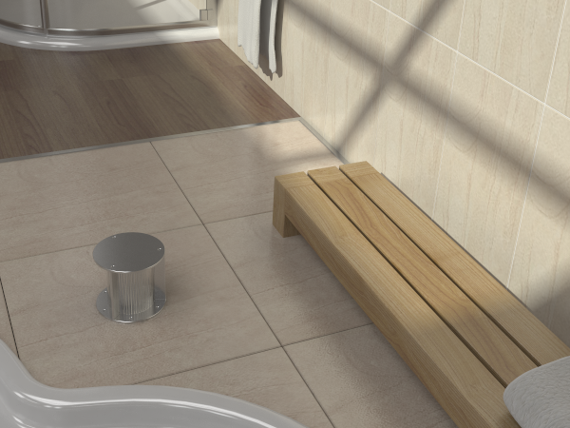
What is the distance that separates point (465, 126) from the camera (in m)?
1.89

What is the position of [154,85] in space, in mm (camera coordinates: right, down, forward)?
(-452, -445, 2894)

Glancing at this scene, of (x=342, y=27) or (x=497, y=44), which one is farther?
(x=342, y=27)

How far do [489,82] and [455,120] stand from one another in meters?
0.16

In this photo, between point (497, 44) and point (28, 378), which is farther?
point (497, 44)

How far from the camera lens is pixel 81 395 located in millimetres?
1582

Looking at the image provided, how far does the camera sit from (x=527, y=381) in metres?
1.38

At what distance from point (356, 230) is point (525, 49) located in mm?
537

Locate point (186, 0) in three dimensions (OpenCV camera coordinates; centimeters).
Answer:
(-38, -83, 323)

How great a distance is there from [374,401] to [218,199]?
814 mm

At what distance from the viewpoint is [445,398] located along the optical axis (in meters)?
1.51

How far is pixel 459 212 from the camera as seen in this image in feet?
6.49

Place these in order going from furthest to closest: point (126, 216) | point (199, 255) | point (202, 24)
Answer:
point (202, 24) → point (126, 216) → point (199, 255)

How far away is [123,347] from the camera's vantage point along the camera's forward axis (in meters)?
1.73

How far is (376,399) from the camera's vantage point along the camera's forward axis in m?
1.64

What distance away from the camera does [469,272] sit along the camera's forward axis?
177 centimetres

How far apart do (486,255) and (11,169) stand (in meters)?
1.30

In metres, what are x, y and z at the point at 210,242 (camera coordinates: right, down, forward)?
(-0.18, 0.07, 2.07)

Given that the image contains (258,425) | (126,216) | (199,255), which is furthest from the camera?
(126,216)

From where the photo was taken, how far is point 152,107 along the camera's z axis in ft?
8.98

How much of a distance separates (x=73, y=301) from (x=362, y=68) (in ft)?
3.25

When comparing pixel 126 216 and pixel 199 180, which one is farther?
pixel 199 180

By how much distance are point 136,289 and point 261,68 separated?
1.38 m
